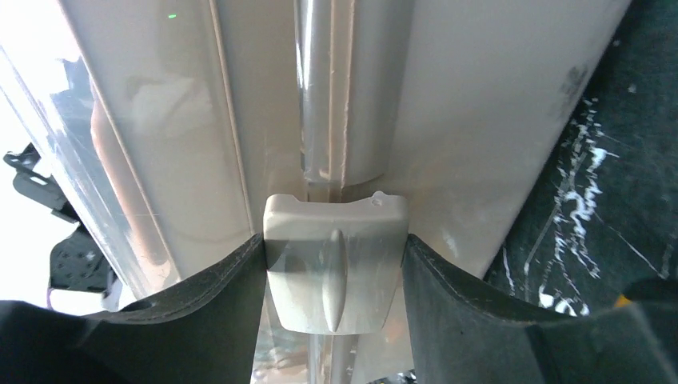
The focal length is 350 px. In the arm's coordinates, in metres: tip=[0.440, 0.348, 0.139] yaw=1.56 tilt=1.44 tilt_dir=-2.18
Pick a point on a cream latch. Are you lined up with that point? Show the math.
Cream latch: at (336, 273)
Where the gripper would land if it went straight down: (561, 219)
Gap right in the image ~ 0.016 m, ignoring height (the point only appears left of the landing spot because of the viewpoint)
Gap up in the image ~ -0.010 m
Image right, in the arm's axes = (cos(yaw), sin(yaw)) = (cos(1.56), sin(1.56)) = (0.011, 1.000)
Image up, in the arm's axes = (-sin(yaw), cos(yaw)) = (-1.000, 0.011)
Move = gap right * image right + gap up * image up = 0.016 * (0.011, 1.000) + (-0.010) * (-1.000, 0.011) = (0.010, 0.016) m
Target = tip + move = (0.440, 0.348) + (0.010, 0.016) = (0.450, 0.364) m
Distance to move = sqrt(0.010**2 + 0.016**2) = 0.019 m
Lined up (within 0.02 m)? 0.019 < 0.02, so yes
